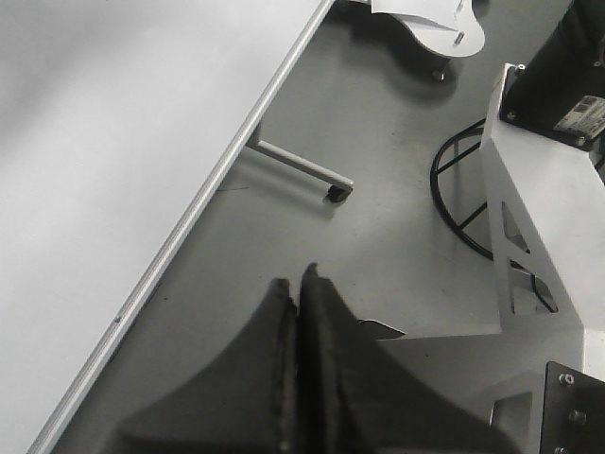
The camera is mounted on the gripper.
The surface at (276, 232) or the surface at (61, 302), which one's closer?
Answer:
The nearer one is the surface at (61, 302).
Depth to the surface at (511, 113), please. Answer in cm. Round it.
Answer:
Estimated at 47 centimetres.
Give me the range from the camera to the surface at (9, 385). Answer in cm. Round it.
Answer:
Roughly 32 centimetres from the viewpoint.
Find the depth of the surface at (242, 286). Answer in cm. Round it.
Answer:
The surface at (242, 286) sits about 112 centimetres away.
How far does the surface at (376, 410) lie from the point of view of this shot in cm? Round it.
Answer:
Looks like 6 centimetres.
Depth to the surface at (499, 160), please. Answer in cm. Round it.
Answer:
Roughly 46 centimetres from the viewpoint.
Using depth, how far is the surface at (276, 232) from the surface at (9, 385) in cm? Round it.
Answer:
I get 89 centimetres.
